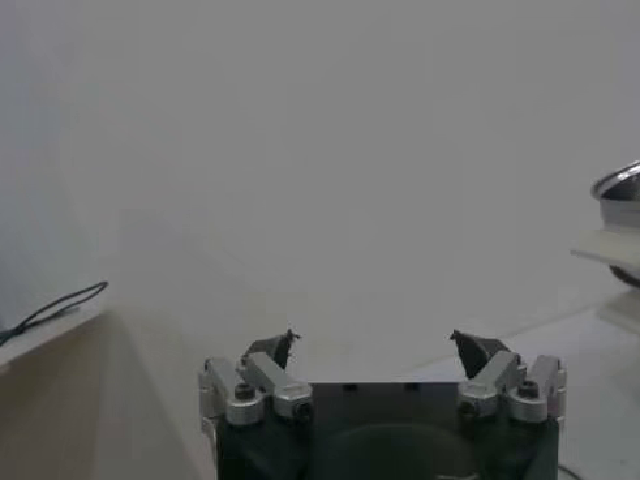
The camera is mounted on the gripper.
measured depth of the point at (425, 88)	0.61 meters.
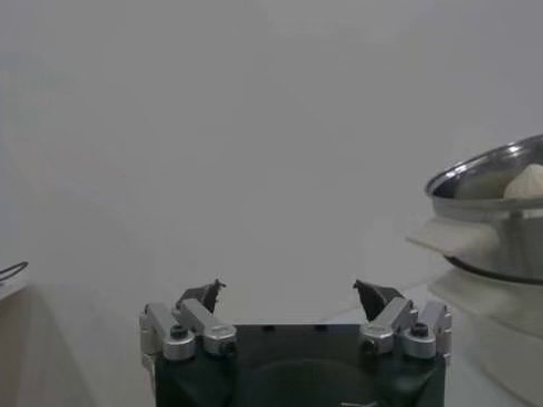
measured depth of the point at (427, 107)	0.65 meters.
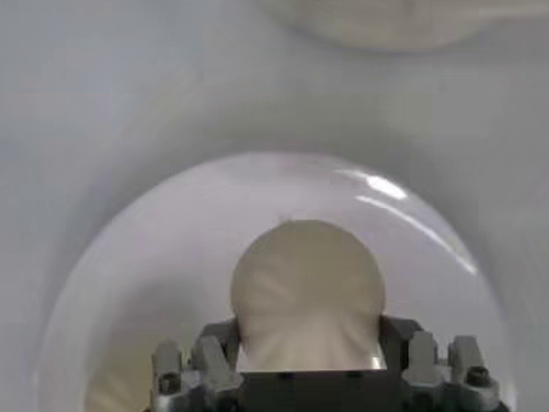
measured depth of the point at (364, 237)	0.34 meters.
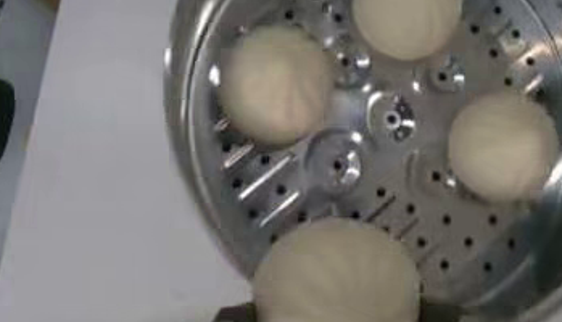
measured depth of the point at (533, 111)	0.36 meters.
